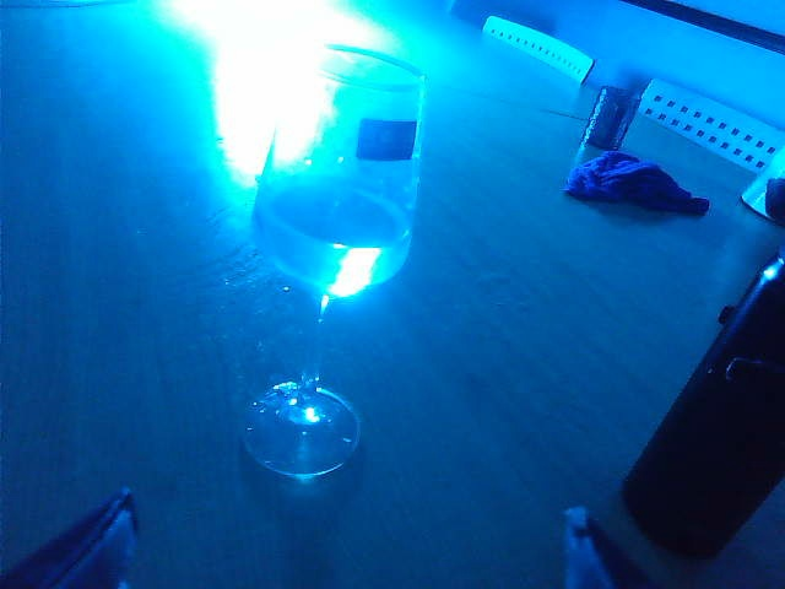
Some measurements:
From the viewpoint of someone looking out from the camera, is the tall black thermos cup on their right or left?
right
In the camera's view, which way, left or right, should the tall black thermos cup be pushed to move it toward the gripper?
left
